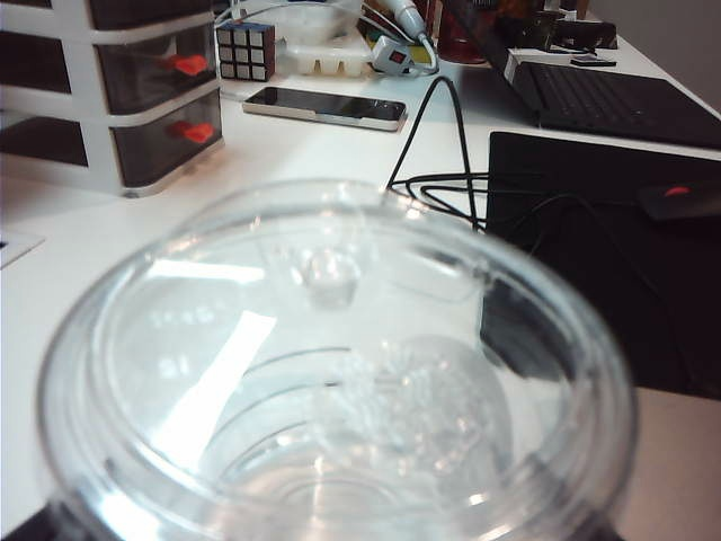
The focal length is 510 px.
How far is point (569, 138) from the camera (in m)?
0.530
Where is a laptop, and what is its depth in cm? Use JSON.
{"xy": [571, 98], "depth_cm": 62.4}
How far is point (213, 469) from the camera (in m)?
0.192
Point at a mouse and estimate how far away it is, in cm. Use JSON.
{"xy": [684, 200], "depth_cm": 35.8}
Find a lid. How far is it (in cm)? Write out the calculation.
Pixel: (327, 361)
Edge pixels: (46, 359), (621, 362)
Size in pixels = sqrt((621 - 46)^2 + (362 - 359)^2) = 575 px
Actual size ≈ 25.4 cm
Depth = focal length * actual size / size in pixels = 510 * 25.4 / 575 = 22.5 cm
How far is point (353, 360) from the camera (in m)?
0.244
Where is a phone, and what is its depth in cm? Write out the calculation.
Pixel: (372, 113)
Edge pixels: (248, 98), (404, 117)
Size in pixels = sqrt((404 - 248)^2 + (117 - 98)^2) = 157 px
Actual size ≈ 16.6 cm
Depth = focal length * actual size / size in pixels = 510 * 16.6 / 157 = 53.9 cm
